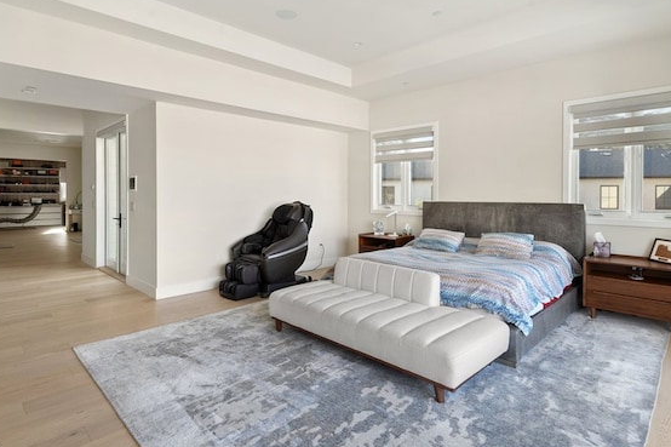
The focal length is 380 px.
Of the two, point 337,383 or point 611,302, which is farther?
point 611,302

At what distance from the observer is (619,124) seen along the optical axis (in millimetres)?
3994

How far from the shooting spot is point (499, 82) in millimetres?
4812

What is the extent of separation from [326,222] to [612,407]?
15.6ft

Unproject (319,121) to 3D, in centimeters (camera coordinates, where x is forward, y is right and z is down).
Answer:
(572, -25, -155)

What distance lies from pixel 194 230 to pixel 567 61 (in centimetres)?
488

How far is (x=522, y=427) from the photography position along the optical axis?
6.94ft

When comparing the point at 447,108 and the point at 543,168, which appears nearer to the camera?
the point at 543,168

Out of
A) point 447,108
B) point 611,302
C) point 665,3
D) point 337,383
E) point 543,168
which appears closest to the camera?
point 337,383

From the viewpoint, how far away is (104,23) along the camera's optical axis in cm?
342

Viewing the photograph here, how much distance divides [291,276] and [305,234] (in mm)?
590

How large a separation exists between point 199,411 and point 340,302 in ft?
4.16

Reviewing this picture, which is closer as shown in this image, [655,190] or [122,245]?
[655,190]

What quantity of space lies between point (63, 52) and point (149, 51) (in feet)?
2.56

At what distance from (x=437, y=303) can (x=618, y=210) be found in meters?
2.63

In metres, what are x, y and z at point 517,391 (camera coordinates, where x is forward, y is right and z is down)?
(2.48, 1.16, 1.07)

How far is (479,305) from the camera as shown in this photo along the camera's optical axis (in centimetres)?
299

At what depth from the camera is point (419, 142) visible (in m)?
5.75

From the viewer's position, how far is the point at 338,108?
234 inches

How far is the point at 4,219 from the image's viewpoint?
1126cm

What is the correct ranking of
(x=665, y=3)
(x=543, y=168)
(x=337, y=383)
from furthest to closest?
(x=543, y=168), (x=665, y=3), (x=337, y=383)

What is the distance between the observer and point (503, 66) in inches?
180

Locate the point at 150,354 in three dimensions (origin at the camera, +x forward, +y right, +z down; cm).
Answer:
(302, -146, 103)
